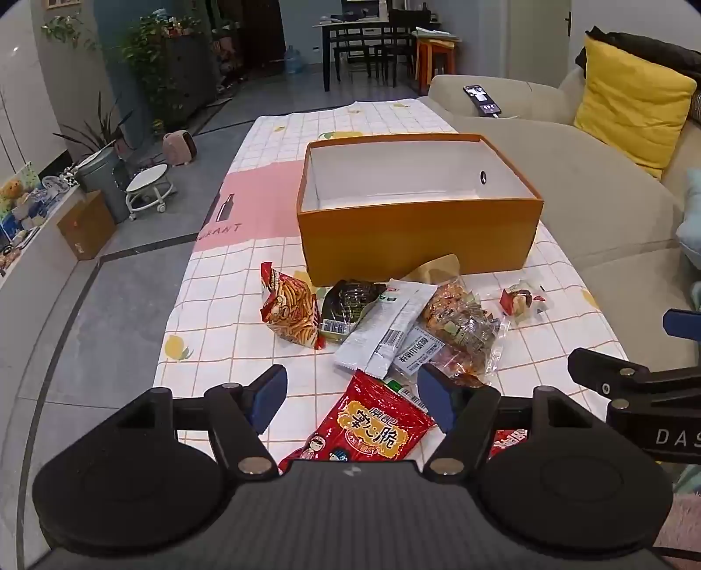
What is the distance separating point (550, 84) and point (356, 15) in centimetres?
216.1

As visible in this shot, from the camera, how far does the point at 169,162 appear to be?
181.7 cm

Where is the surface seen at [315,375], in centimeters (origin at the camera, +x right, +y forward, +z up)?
(-3.8, 33.6, -8.8)

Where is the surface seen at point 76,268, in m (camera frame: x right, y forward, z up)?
(-1.385, 1.206, 0.119)

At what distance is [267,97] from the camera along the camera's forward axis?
2.837 metres

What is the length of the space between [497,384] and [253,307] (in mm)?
300

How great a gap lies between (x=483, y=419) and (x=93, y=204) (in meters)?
1.783

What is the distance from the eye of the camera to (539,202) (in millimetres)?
329

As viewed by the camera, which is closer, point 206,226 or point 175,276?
point 206,226

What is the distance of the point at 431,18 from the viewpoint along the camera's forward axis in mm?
2238

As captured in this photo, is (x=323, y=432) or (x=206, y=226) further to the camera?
(x=206, y=226)

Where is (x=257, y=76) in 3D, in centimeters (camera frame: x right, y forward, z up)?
(-140.3, 395.2, 319.9)

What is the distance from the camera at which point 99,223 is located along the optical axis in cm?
125.4

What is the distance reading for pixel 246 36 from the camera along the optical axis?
379.5cm

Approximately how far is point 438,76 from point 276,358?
1.178 metres

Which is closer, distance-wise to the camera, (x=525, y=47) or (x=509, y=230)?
(x=509, y=230)

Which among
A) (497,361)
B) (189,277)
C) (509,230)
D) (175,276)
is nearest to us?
(497,361)

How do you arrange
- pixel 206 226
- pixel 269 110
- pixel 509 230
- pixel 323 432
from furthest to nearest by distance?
1. pixel 269 110
2. pixel 206 226
3. pixel 509 230
4. pixel 323 432

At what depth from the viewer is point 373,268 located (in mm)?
393

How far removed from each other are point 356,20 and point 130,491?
3.530m

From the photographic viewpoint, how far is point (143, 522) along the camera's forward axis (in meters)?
0.037

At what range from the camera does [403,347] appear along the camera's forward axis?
1.079 feet

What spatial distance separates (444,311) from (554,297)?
16.7cm
